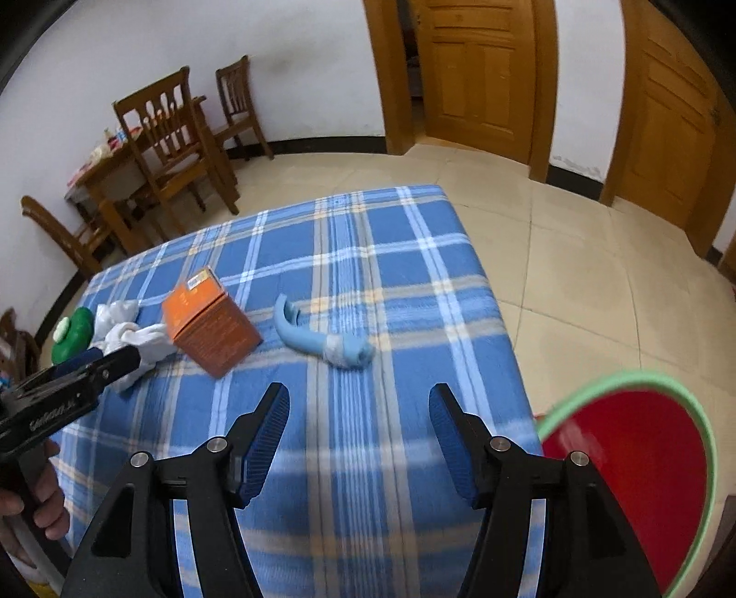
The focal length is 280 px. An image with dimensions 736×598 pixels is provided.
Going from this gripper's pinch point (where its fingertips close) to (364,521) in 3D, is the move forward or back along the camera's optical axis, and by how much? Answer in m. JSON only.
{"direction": "back", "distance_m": 0.021}

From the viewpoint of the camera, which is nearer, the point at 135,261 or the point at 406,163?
the point at 135,261

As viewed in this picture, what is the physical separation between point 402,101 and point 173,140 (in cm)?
131.8

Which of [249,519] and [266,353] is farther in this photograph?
[266,353]

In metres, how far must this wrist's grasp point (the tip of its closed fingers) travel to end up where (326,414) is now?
0.032

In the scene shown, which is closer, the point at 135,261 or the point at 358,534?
the point at 358,534

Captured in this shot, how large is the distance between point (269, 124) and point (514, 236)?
1.910 m

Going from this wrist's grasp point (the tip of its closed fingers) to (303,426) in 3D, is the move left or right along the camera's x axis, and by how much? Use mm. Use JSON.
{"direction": "left", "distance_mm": 33}

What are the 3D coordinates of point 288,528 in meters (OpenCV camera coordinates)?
(-0.037, 0.108, 0.109)

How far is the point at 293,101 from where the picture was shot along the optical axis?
1.525 meters

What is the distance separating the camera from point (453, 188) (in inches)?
49.93

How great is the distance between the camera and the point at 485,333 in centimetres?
15.9

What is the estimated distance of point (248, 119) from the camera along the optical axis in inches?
62.73

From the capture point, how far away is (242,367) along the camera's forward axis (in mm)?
174

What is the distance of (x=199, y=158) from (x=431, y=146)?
1.427 meters

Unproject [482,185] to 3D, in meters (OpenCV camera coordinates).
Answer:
(0.622, -0.664, 1.260)

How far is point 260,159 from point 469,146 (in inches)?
64.23

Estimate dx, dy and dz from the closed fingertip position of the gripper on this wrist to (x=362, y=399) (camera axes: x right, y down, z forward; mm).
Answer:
(-1, 10, 19)

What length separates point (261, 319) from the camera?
19.6 centimetres

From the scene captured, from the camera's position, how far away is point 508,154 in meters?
1.409

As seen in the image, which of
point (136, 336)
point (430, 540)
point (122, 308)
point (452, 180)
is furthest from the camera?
point (452, 180)

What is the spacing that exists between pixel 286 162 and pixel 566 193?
1.859 meters

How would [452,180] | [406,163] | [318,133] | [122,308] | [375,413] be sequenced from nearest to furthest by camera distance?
[375,413] → [122,308] → [452,180] → [406,163] → [318,133]

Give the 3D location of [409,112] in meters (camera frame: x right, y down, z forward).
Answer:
(0.306, -1.307, 1.480)

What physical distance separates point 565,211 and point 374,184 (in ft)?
3.303

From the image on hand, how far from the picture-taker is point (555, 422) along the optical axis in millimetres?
146

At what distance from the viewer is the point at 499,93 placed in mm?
1143
